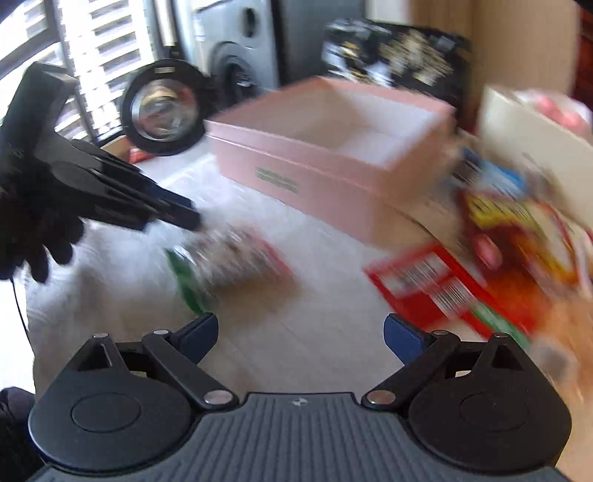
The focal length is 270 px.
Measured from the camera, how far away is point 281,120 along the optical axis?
32.0cm

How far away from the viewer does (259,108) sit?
0.288 metres

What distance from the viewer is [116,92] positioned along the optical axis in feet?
4.465

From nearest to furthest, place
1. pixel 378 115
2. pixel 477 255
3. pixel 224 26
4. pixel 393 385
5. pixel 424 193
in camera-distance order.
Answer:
1. pixel 393 385
2. pixel 477 255
3. pixel 424 193
4. pixel 378 115
5. pixel 224 26

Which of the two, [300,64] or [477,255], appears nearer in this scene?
[477,255]

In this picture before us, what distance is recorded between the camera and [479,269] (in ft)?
0.561

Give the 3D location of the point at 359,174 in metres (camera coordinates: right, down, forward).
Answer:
(0.039, -0.049, 0.172)

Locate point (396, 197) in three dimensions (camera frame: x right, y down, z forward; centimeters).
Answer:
(7.1, -3.8, 18.9)

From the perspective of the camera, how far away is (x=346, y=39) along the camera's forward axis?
1.094 ft

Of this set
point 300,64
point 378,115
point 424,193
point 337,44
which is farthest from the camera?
point 300,64

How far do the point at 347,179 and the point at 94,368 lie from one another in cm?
17.4

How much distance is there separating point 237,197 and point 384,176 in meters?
0.153

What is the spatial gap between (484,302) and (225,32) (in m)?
1.059

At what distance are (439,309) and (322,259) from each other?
0.090 meters

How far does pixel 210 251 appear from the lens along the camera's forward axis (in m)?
0.191

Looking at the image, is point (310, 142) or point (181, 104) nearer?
point (310, 142)

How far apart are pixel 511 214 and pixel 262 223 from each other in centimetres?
21.3

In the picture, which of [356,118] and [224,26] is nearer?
[356,118]

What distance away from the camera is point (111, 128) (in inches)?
57.83

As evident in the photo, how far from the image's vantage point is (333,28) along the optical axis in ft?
1.093

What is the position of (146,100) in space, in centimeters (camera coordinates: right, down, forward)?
(-68.0, -66.8, 96.4)

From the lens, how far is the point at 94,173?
154mm

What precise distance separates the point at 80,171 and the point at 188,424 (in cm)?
18.6
